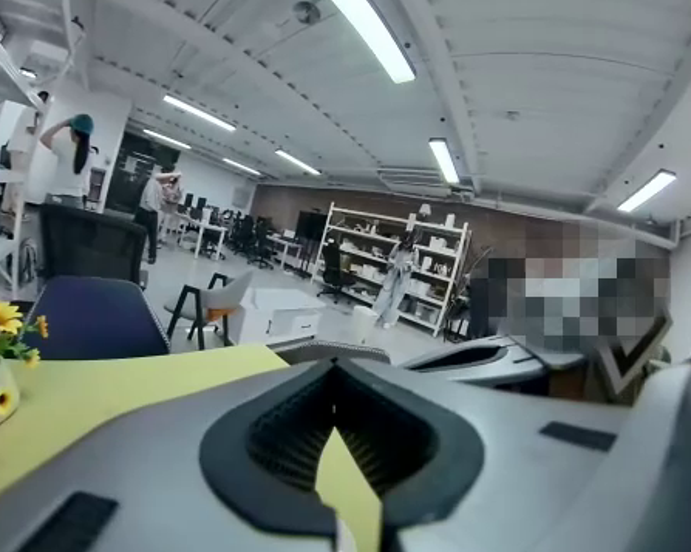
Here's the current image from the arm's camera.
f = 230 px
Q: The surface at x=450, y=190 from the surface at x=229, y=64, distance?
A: 4.05 meters
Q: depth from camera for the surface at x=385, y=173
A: 4.33 meters
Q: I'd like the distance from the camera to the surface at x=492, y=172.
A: 3.36 meters
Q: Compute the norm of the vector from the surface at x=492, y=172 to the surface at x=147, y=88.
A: 6.17 meters
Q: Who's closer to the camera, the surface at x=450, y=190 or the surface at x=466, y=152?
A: the surface at x=466, y=152
